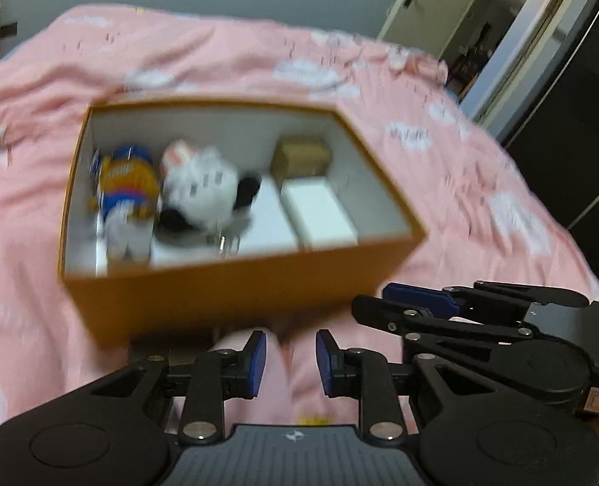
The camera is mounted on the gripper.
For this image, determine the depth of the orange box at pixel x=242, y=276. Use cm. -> 20.6 cm
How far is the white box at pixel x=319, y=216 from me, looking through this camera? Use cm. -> 37.5 cm
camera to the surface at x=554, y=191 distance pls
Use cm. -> 151.3 cm
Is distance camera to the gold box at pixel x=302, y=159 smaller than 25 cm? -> no
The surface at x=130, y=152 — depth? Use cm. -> 29.8 cm
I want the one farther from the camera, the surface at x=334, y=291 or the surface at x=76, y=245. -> the surface at x=334, y=291
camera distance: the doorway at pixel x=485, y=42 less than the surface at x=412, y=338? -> no
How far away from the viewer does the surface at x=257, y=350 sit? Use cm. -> 11.3 cm
